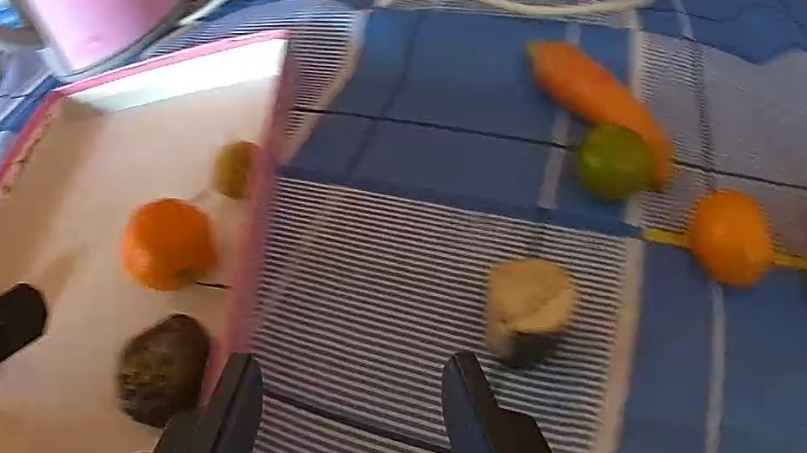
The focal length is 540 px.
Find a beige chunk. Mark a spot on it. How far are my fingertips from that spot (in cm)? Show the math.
Where the fingertips would meet: pixel (354, 370), depth ≈ 12.9 cm
Beige chunk: pixel (529, 308), depth ≈ 16.2 cm
Forward = object depth - fingertip depth = 16.2 - 12.9 = 3.3 cm
Right of the fingertips ≈ 5.6 cm
Down from the fingertips ≈ -0.9 cm
Straight-line distance = sqrt(forward^2 + right^2 + down^2) = sqrt(3.3^2 + 5.6^2 + (-0.9)^2) = 6.6 cm
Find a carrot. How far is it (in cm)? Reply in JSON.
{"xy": [592, 89], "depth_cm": 23.5}
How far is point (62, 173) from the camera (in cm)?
31.2
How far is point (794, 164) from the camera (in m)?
0.196
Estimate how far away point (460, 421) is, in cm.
10.1
